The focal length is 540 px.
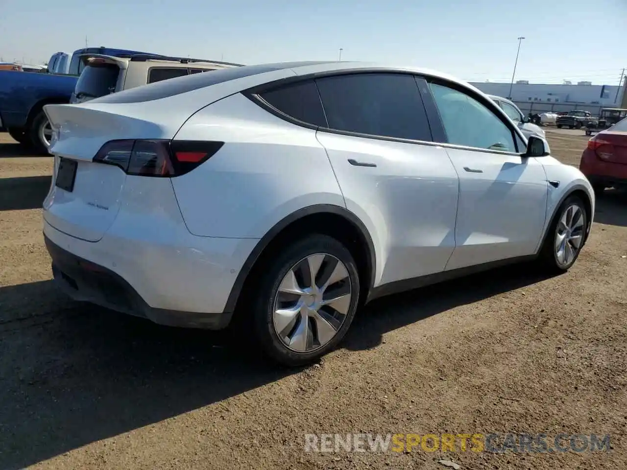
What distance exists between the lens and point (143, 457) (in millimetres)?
2375

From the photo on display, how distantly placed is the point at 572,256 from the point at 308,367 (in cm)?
333

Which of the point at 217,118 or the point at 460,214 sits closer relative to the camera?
the point at 217,118

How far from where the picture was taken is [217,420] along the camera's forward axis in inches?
105

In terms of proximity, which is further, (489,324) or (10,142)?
(10,142)

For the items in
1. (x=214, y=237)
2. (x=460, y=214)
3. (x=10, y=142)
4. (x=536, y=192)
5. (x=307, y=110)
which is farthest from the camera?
(x=10, y=142)

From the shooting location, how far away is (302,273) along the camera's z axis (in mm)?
3000

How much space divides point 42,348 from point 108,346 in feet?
1.22

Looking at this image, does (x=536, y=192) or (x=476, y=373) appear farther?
(x=536, y=192)

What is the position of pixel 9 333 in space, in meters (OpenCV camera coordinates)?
(-1.90, 0.61, 3.37)

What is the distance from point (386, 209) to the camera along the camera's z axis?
3.33 metres

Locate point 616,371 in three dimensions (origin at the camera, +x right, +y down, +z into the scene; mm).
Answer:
(1894, 853, 3371)

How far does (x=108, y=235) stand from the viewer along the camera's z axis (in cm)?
265

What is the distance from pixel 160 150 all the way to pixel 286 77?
3.14 ft

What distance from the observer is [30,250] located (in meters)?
4.90

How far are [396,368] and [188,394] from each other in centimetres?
122

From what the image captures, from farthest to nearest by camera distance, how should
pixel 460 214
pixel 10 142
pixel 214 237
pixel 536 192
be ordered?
1. pixel 10 142
2. pixel 536 192
3. pixel 460 214
4. pixel 214 237

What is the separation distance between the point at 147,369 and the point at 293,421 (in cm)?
94

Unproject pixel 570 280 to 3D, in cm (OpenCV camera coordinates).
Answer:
(241, 43, 504)

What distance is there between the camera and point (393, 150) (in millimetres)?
3441

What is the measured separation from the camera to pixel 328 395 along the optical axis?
9.62 feet

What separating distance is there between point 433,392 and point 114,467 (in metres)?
1.69

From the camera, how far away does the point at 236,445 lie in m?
2.49
